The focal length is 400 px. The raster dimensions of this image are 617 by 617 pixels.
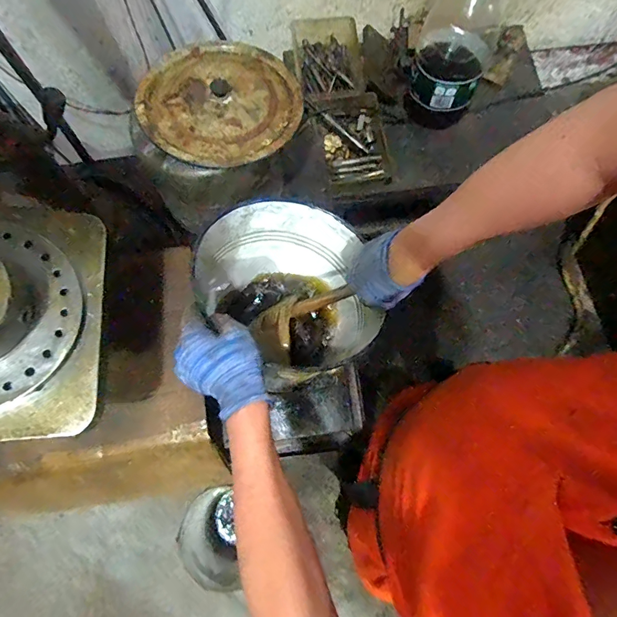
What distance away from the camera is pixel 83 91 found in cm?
104.9

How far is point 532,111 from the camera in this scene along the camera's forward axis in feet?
3.821

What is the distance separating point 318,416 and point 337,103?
2.650 ft

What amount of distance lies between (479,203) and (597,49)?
1726 mm

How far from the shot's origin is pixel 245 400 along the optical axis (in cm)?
38.5

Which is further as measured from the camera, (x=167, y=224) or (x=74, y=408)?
(x=167, y=224)

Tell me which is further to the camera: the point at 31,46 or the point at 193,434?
the point at 31,46

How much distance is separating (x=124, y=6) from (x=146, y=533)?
1517mm

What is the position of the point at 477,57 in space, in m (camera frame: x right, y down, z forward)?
(0.429, -0.636, 1.027)

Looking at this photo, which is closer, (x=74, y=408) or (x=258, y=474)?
(x=258, y=474)

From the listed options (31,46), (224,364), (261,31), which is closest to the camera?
(224,364)

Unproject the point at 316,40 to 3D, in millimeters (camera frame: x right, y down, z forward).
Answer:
(23, -766, 1155)

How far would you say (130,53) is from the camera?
100.5cm

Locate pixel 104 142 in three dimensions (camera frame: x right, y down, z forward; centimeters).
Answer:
(-63.6, -51.7, 126.2)

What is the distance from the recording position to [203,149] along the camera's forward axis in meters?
0.610

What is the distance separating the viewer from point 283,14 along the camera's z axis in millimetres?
1190

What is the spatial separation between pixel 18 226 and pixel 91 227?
0.255ft

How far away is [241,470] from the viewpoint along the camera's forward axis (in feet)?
1.196

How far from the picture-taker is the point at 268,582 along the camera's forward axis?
1.004ft

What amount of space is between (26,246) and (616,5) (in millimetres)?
1826

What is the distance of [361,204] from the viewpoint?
1.047 metres

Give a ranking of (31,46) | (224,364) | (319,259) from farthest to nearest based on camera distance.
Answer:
(31,46), (319,259), (224,364)

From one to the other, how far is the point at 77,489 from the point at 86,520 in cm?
73.5
